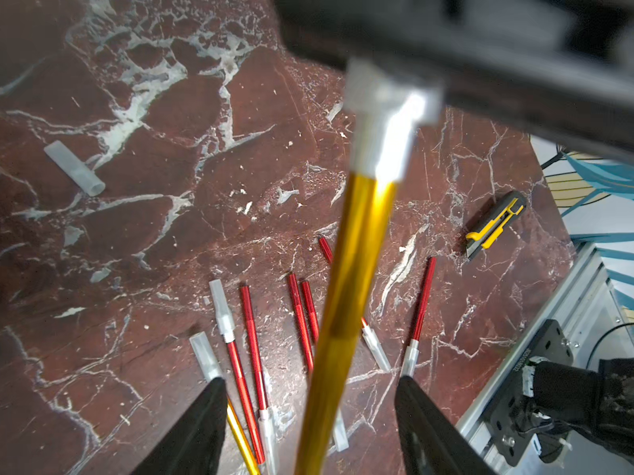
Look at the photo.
What distance separates point (x=511, y=255) from the camera?
[A] 79.7 cm
[B] 40.4 cm
[B]
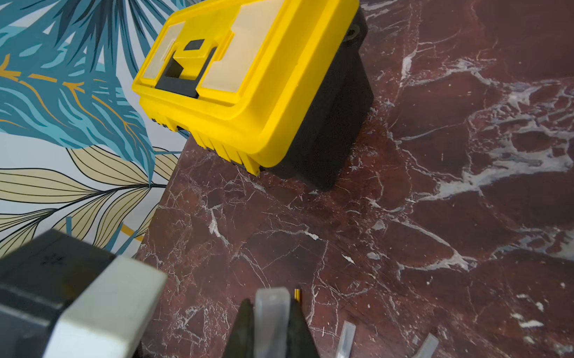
What distance separates point (x=296, y=276) from the camera?
[A] 14.4 cm
[B] 65.4 cm
[C] 30.6 cm
[D] 139.4 cm
[C]
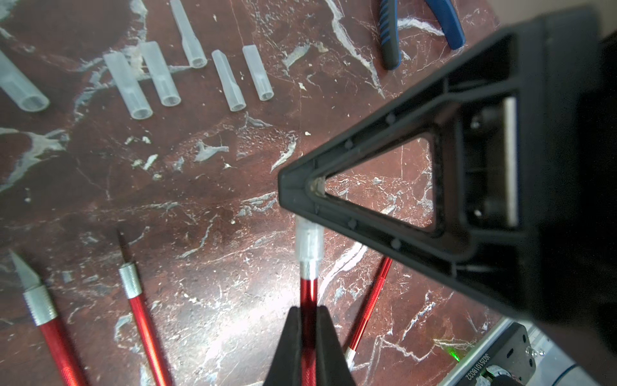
What distance separates point (x=238, y=92) from the camera?
[A] 51.0 cm
[B] 16.6 cm
[C] 29.1 cm
[D] 9.5 cm
[B]
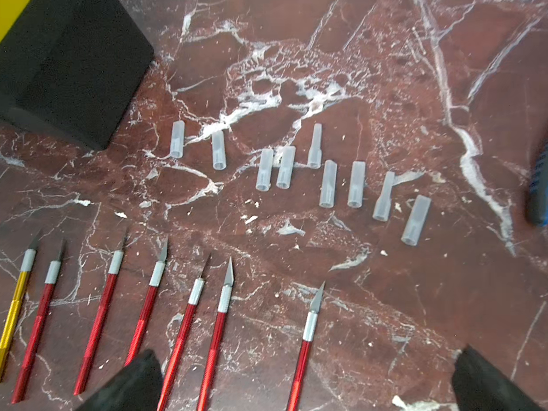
What distance separates point (x=174, y=305) from the camera?
[A] 51.1 cm
[B] 28.4 cm
[C] 8.7 cm
[D] 15.8 cm
[B]
